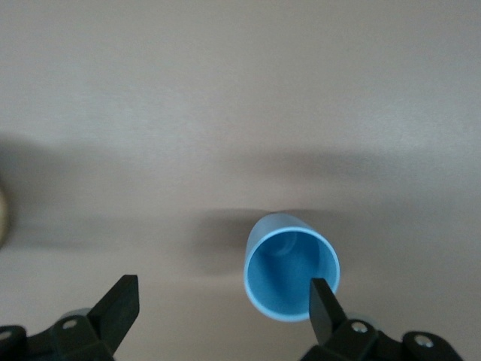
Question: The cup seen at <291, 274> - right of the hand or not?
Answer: yes

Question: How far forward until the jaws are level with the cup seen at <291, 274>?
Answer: 0.132 meters

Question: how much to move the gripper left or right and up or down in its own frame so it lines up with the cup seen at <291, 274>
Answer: right 0.060 meters and down 0.043 meters

